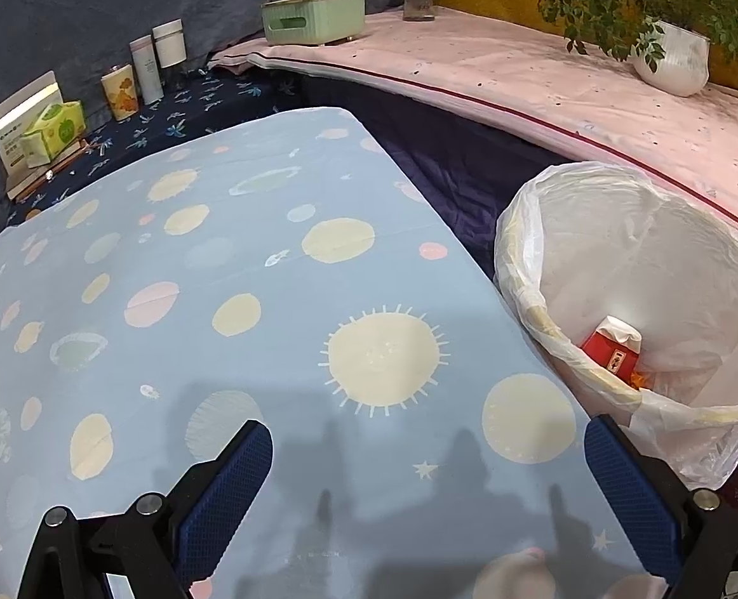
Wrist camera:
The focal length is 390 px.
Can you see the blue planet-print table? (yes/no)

Yes

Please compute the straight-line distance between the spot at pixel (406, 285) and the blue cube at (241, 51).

I don't see the blue cube anywhere in the frame.

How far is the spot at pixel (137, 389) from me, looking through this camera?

Estimated at 21.2 centimeters.

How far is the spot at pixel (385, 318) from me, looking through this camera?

The camera is 23.0 centimeters from the spot at pixel (385, 318).

